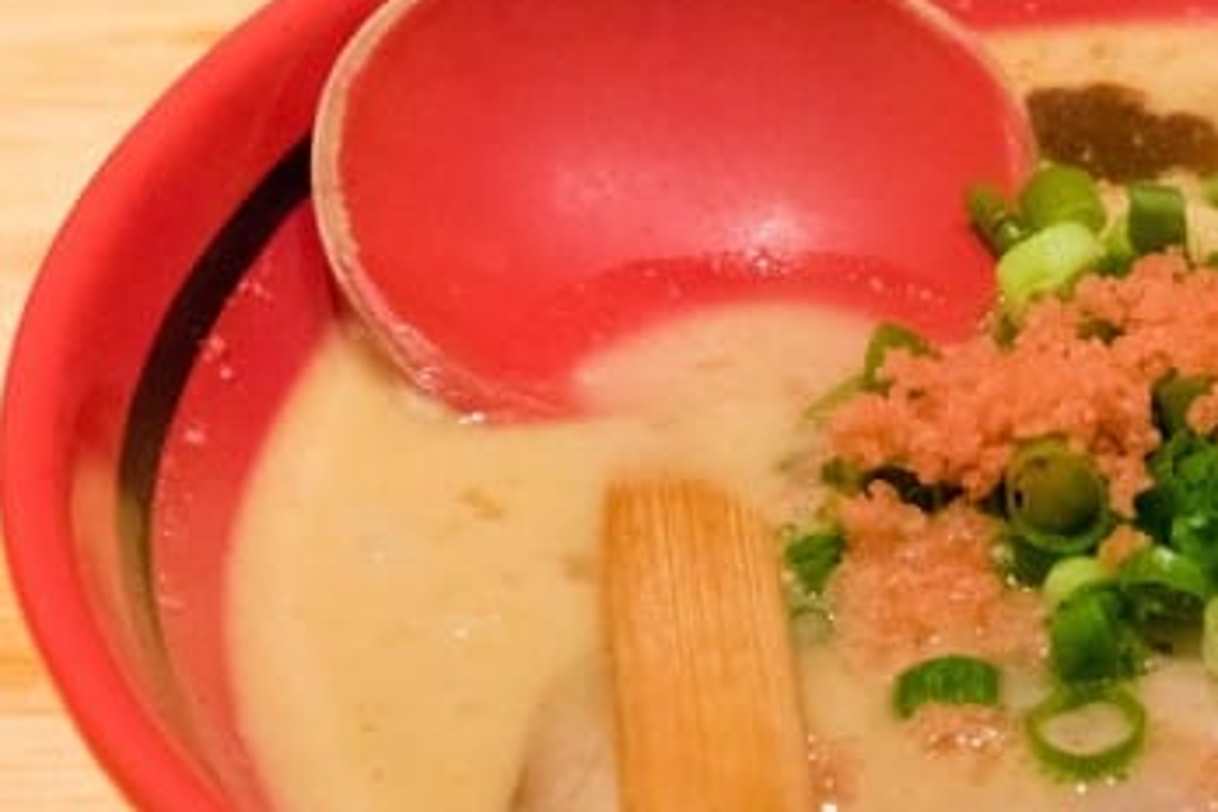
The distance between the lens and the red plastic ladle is forty-two centimetres.
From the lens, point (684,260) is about forty-two centimetres away.
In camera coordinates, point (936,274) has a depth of forty-three centimetres.
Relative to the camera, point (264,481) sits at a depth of forty centimetres.
